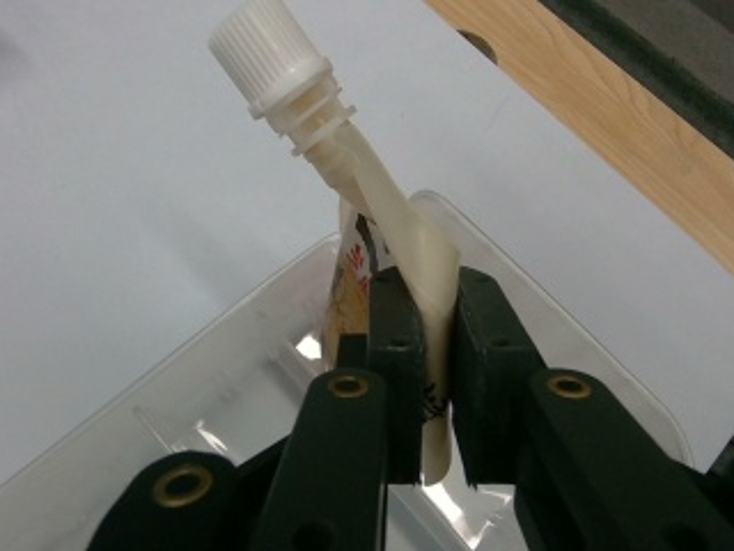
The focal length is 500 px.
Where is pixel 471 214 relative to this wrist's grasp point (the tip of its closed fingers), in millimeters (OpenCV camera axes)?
(43, -39, 154)

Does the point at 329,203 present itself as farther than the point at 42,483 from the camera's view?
Yes

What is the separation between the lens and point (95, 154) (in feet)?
0.860

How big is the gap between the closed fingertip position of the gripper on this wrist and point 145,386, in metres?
0.112

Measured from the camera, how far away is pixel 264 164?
0.267 metres

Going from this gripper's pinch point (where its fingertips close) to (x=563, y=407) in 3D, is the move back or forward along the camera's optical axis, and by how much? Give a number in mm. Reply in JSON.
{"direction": "back", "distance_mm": 48}

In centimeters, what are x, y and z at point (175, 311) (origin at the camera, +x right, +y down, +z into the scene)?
(-8.9, 1.7, 23.6)

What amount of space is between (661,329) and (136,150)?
0.950 feet

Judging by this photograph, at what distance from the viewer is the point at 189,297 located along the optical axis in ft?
0.784

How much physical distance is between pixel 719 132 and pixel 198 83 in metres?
1.240

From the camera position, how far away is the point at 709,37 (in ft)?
3.950

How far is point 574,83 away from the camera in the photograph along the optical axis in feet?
1.084

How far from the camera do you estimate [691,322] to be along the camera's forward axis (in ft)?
0.837

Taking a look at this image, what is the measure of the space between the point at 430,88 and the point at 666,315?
0.599 feet

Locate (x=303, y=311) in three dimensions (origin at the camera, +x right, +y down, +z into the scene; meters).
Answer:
(-0.028, 0.016, 0.229)

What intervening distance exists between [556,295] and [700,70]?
4.130ft

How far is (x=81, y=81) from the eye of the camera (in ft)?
0.909

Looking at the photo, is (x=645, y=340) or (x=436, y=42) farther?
(x=436, y=42)

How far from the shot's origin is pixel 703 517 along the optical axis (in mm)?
46

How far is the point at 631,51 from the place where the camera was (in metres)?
1.168

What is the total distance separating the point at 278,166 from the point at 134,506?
23.0 cm

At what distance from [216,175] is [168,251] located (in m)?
0.047

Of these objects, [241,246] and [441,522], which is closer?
[441,522]

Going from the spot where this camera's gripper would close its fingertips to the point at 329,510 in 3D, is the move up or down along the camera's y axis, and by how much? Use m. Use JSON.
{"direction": "down", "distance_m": 0.017}

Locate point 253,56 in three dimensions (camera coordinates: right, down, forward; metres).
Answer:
(-0.018, -0.035, 0.081)

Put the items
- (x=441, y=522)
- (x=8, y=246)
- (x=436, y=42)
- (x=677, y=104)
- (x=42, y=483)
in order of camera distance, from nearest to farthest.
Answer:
(x=42, y=483), (x=441, y=522), (x=8, y=246), (x=436, y=42), (x=677, y=104)

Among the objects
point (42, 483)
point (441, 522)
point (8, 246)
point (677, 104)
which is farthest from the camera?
point (677, 104)
